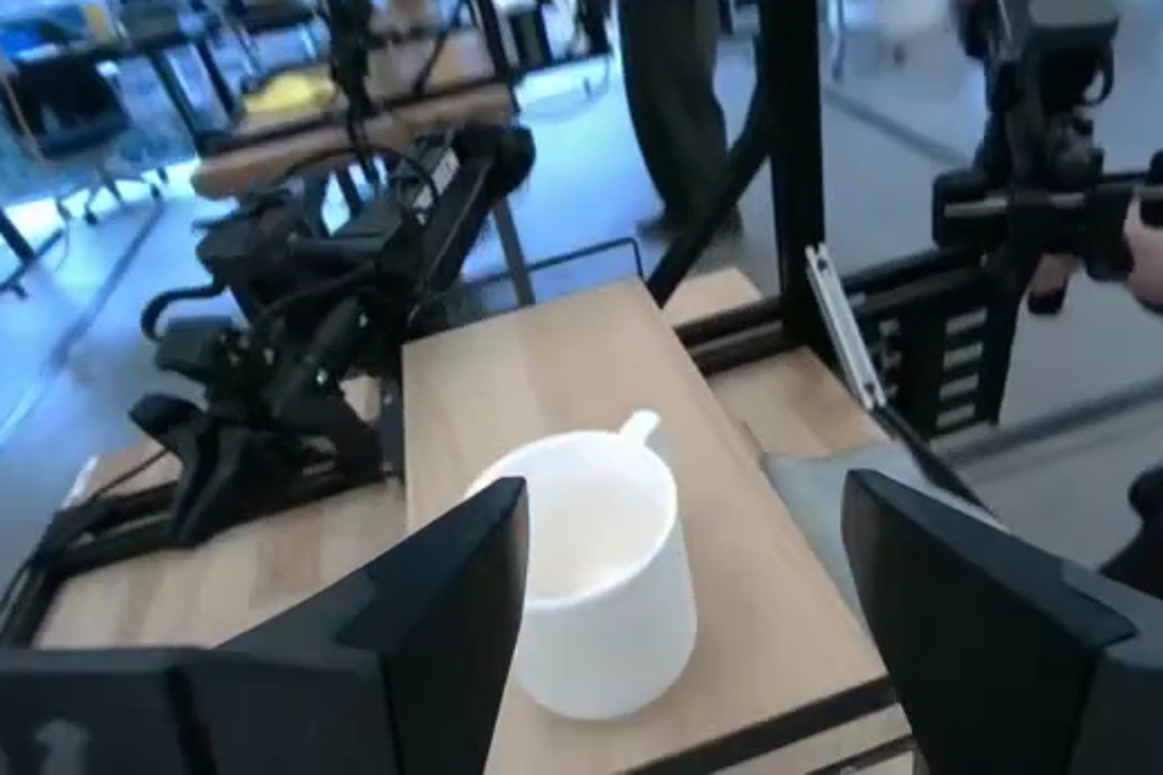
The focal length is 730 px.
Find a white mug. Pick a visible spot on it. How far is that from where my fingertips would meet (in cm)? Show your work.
Where the fingertips would meet: at (681, 505), depth ≈ 11.0 cm
White mug: at (588, 563), depth ≈ 31.2 cm
Forward = object depth - fingertip depth = 31.2 - 11.0 = 20.2 cm
Right of the fingertips ≈ -2.1 cm
Down from the fingertips ≈ 6.0 cm
Distance = √(forward² + right² + down²) = √(20.2² + (-2.1)² + 6.0²) = 21.2 cm
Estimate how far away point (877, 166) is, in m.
2.922
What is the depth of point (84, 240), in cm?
400.1
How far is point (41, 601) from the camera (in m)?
0.613
